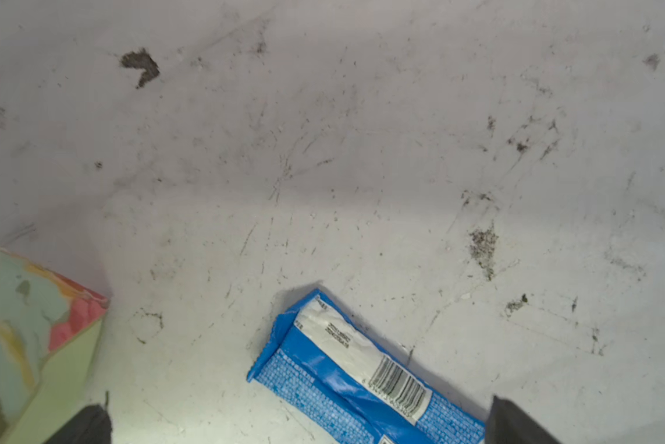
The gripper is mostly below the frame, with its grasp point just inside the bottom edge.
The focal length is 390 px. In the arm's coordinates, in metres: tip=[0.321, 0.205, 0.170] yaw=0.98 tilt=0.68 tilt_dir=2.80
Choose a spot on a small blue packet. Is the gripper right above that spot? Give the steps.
Small blue packet: at (369, 405)
Where the gripper would land: (335, 339)
Error right in the image ≈ 0.018 m
Error up in the image ≈ -0.032 m
Image right, in the arm's axes = (cos(yaw), sin(yaw)) = (cos(0.98), sin(0.98)) = (0.557, 0.830)
Image up, in the arm's axes = (-sin(yaw), cos(yaw)) = (-0.830, 0.557)
Move = error right * image right + error up * image up = 0.018 * (0.557, 0.830) + (-0.032) * (-0.830, 0.557) = (0.037, -0.003) m
Goal = tip + move = (0.321, 0.205) + (0.037, -0.003) = (0.358, 0.202) m
Distance to move = sqrt(0.037^2 + (-0.003)^2) = 0.037 m
Lined up (within 0.02 m)? 0.037 >= 0.02, so no
